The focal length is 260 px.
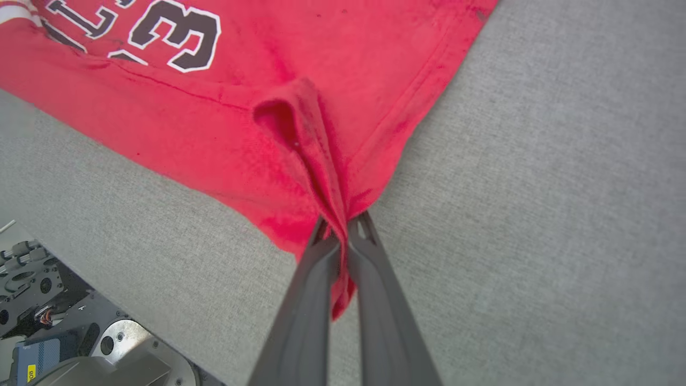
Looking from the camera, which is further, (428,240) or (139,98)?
(139,98)

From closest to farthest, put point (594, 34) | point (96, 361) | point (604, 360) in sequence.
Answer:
point (604, 360) → point (594, 34) → point (96, 361)

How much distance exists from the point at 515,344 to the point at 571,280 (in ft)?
0.15

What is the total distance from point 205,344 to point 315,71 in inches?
7.53

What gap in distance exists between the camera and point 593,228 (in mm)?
140

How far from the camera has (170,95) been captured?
0.17m

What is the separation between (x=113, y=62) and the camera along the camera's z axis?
0.18 m

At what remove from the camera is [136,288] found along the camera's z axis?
7.11 inches

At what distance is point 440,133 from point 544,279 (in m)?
0.10

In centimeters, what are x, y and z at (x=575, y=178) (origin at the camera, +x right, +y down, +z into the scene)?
(13.5, -0.7, 14.4)

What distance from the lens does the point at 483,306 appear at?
0.467 feet

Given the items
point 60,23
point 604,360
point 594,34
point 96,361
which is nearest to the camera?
point 604,360

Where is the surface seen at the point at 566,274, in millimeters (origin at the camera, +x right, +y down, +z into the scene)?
(125, 46, 139)

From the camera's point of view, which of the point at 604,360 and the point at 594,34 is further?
the point at 594,34

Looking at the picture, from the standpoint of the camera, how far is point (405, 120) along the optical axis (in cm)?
15.3

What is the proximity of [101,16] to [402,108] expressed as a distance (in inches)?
9.45

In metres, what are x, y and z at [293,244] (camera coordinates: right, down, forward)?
(-0.027, 0.032, 0.154)

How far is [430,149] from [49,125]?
29.7cm

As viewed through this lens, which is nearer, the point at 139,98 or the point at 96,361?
the point at 139,98

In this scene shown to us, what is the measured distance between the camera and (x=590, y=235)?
0.458 ft

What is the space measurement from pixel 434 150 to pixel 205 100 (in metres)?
0.15

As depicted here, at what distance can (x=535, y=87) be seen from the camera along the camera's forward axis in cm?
15.5

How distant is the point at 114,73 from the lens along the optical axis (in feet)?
0.58
